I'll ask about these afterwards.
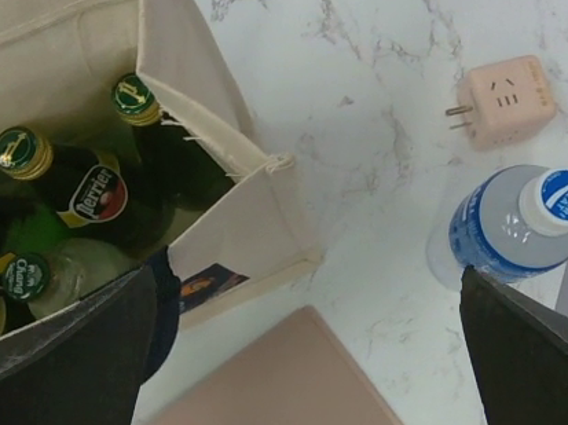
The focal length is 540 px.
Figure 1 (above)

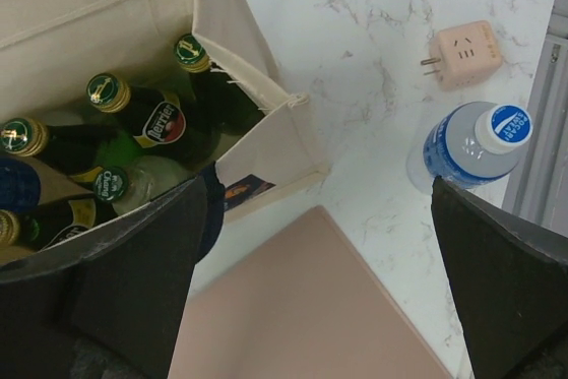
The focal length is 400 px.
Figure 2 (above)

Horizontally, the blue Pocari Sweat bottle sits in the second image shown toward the right.
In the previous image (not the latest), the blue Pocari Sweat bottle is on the right.
